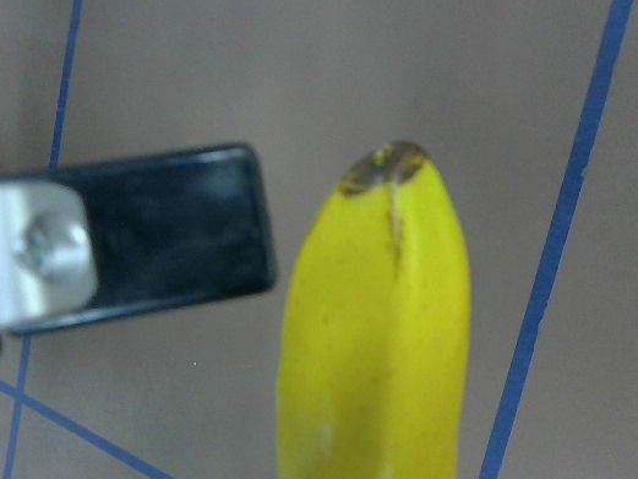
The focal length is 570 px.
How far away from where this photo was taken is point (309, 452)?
0.385 ft

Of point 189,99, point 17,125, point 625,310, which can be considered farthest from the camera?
point 17,125

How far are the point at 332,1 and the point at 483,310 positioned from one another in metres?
0.216

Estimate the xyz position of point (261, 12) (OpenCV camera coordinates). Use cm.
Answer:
(-4.0, -15.6, 38.4)

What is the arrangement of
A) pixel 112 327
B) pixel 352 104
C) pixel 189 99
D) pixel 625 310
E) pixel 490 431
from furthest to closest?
pixel 112 327
pixel 189 99
pixel 352 104
pixel 490 431
pixel 625 310

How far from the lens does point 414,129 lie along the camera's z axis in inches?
13.46

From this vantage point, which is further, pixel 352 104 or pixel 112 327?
pixel 112 327

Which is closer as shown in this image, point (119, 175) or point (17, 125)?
point (119, 175)

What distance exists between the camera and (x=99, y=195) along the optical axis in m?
0.072

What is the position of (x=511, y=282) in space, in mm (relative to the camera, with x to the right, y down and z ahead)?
(110, 24, 323)

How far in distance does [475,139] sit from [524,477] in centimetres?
19.6

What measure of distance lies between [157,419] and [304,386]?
370 millimetres

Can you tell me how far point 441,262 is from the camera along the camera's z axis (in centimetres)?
11.0

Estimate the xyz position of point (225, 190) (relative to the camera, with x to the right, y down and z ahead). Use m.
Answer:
(-0.013, -0.007, 0.077)

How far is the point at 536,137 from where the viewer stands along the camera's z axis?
311mm

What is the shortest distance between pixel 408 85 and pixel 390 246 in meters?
0.257

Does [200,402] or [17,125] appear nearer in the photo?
[200,402]

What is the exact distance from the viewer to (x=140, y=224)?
0.242 ft

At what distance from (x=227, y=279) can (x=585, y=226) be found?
0.904ft

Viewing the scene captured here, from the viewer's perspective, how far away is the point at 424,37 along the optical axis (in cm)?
33.6

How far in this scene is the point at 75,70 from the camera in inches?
18.34

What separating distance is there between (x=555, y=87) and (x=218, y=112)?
22.5 cm

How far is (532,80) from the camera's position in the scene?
31.1 cm
